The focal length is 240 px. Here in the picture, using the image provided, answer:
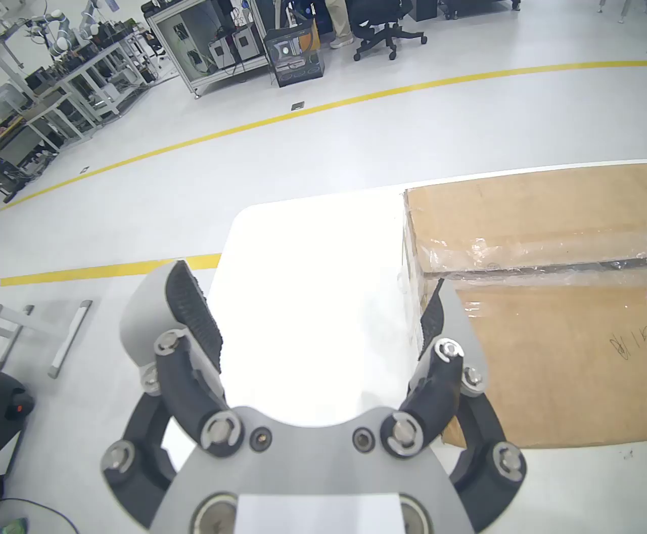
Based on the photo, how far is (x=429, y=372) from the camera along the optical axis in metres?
0.079

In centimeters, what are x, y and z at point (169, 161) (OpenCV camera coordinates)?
(-132.3, -97.7, 213.1)

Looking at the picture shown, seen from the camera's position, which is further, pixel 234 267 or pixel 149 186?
pixel 149 186

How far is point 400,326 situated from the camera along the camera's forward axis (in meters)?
0.358

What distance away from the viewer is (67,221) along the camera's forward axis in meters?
2.112

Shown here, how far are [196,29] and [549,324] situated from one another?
142.61 inches

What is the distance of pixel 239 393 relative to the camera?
371mm

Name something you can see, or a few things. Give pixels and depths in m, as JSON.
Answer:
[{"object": "white worktop", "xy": [313, 242], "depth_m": 0.484}]

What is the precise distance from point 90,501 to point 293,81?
10.613ft

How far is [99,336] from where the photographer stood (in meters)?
1.326

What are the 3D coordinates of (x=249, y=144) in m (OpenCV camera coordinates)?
(-0.528, -1.010, 1.926)

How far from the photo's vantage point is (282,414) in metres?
0.340

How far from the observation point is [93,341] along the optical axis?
1322 mm

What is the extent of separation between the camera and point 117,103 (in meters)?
3.188

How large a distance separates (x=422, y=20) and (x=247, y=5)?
1.814 meters

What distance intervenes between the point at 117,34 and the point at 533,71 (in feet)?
17.731

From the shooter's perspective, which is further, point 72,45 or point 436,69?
point 72,45

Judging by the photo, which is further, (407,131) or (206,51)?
(206,51)
